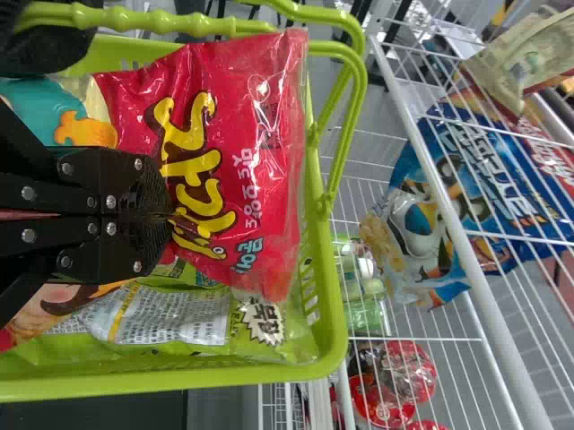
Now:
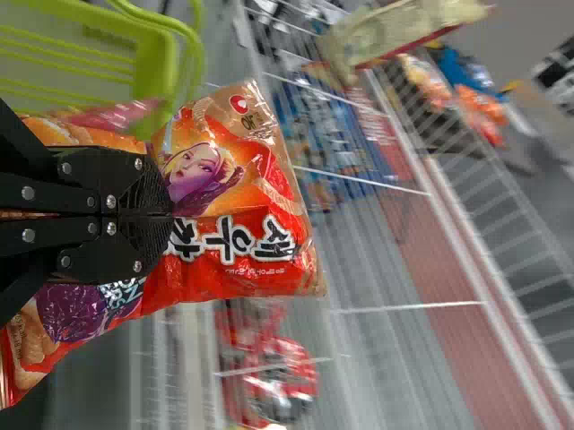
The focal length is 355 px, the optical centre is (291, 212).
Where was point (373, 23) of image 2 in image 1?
[553, 33]
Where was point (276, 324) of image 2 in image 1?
[424, 403]
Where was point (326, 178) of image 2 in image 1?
[492, 232]
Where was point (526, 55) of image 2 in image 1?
out of view
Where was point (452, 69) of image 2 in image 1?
out of view
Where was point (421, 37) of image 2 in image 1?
out of view
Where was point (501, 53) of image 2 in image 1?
out of view
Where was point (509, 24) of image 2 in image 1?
out of view
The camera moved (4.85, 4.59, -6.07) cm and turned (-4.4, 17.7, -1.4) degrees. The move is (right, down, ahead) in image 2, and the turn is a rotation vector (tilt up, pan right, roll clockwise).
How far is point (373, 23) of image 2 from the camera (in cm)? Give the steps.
Match in image 1: (553, 33)
Lens distortion: small
Corrected for the turn = (553, 33) rotated by (4.4, -17.7, 1.4) degrees = (421, 33)
Shift in x = 421 - 373 = 48 px
Pixels from centre = 421 - 291 = 130 px
Depth = (focal length * move right - pixels from centre * move ahead) / shift = (355 * 4.85 - 130 * (-6.07)) / 48 = (1721.75 - (-789.1)) / 48 = 2510.85 / 48 = 52.3 cm
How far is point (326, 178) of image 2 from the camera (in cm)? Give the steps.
Match in image 1: (492, 232)
Lens distortion: small
Corrected for the turn = (492, 232) rotated by (4.4, -17.7, 1.4) degrees = (365, 207)
Shift in x = 365 - 326 = 39 px
Pixels from centre = 365 - 291 = 74 px
Depth = (focal length * move right - pixels from centre * move ahead) / shift = (355 * 4.85 - 74 * (-6.07)) / 39 = (1721.75 - (-449.18)) / 39 = 2170.93 / 39 = 55.7 cm
